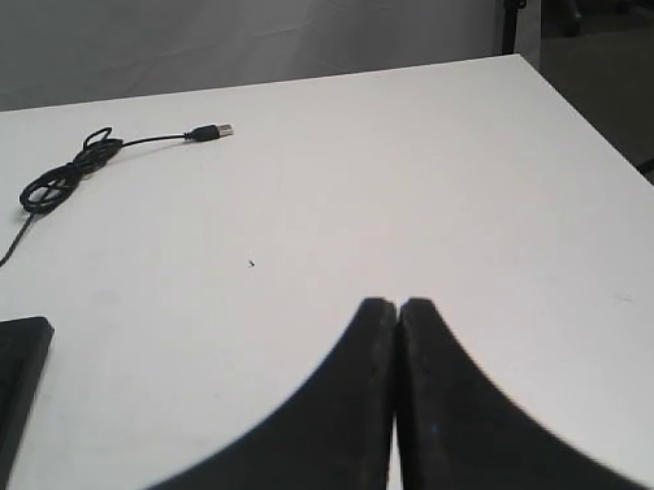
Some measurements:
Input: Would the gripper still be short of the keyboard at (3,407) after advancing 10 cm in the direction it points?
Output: Yes.
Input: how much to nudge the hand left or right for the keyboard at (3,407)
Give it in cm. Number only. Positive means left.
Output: 17.7
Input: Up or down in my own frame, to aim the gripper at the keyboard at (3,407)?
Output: down
